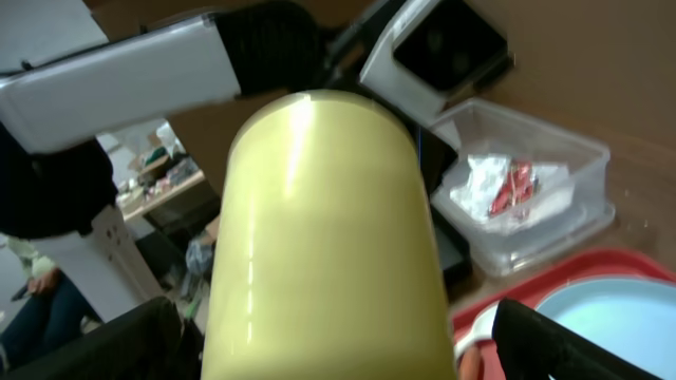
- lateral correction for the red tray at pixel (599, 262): Right.
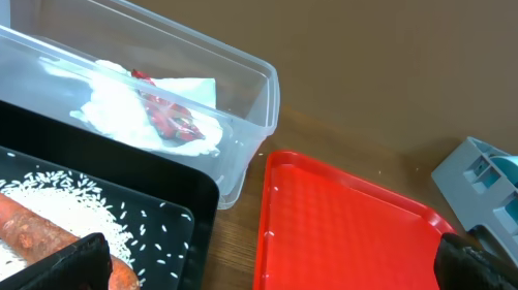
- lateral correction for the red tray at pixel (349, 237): Right.
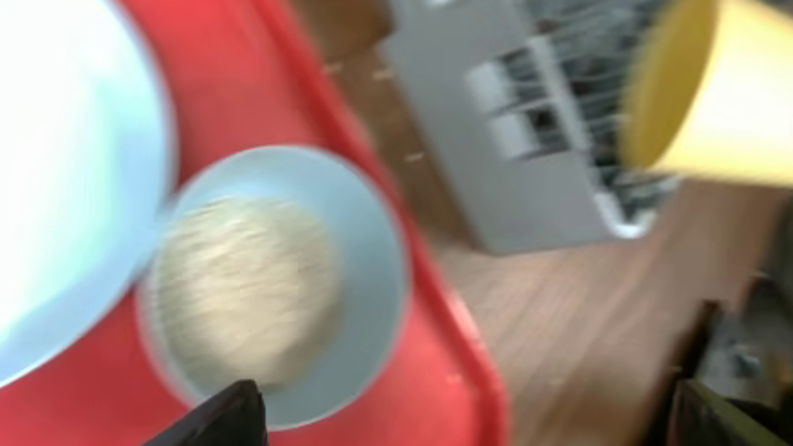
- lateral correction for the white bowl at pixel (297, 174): Left.
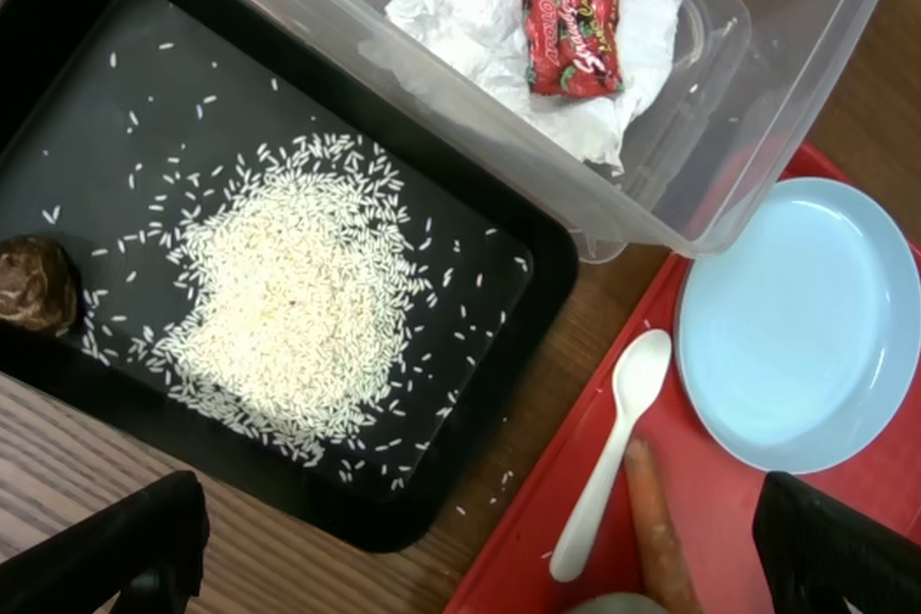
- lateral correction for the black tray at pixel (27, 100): Left.
